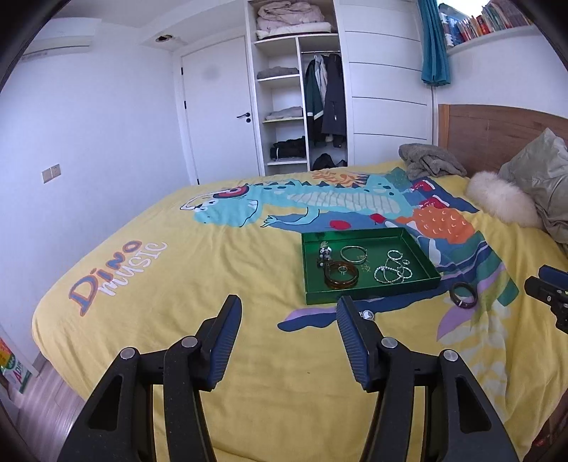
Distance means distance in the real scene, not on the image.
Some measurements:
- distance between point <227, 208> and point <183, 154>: 2.026 metres
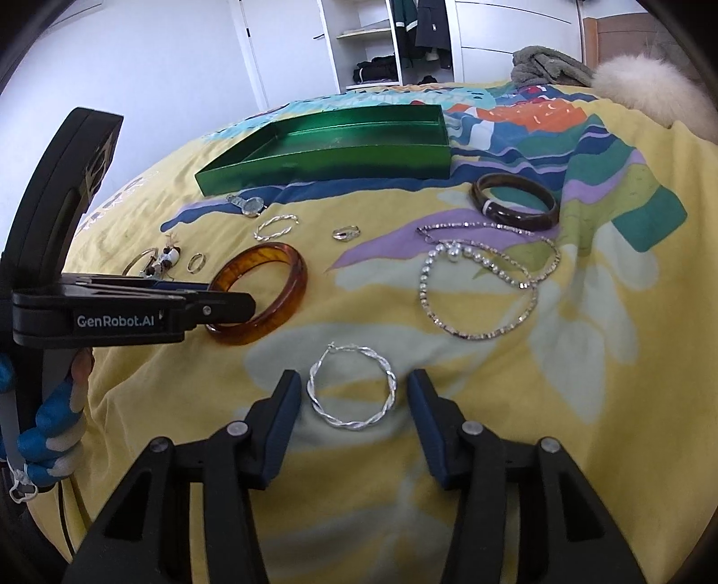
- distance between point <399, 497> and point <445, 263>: 0.117 metres
